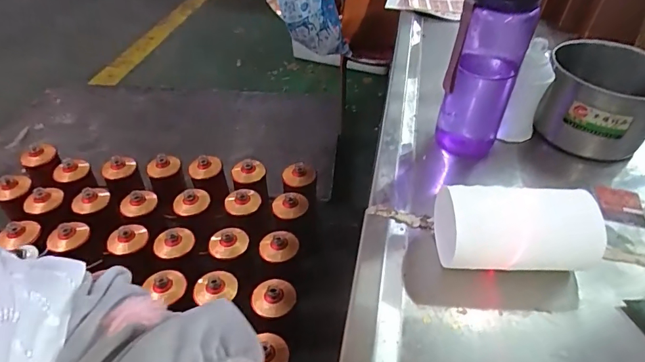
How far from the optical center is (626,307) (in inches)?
14.74

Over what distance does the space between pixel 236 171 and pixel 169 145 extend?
49.2 centimetres

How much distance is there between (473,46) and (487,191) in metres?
0.155

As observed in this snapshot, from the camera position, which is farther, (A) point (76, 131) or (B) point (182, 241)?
(A) point (76, 131)

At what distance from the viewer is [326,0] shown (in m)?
1.196

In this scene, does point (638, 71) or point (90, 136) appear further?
point (90, 136)

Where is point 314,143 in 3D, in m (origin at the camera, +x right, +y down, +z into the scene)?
(-0.030, -0.134, 1.565)

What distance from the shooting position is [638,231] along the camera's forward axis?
17.39 inches

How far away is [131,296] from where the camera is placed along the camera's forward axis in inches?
10.08

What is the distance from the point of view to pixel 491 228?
364mm

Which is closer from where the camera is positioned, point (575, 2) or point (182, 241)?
point (575, 2)

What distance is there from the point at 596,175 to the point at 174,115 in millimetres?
1364

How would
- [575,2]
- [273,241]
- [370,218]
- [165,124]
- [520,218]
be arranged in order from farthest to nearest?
[165,124] → [273,241] → [575,2] → [370,218] → [520,218]

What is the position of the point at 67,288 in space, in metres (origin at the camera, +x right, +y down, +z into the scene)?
(-0.148, 0.062, 0.251)

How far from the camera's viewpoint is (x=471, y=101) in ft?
1.536

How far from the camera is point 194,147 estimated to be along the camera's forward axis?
5.005 ft

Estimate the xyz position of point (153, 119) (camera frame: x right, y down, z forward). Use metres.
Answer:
(-0.618, -0.224, 1.579)

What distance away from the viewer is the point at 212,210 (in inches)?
44.85

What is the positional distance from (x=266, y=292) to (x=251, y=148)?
2.580 feet

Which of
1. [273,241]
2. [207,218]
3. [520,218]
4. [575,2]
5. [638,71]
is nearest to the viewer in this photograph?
[520,218]

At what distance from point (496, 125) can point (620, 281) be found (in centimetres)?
20.1

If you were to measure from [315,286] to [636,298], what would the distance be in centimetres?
76.8

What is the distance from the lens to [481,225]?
1.198 ft
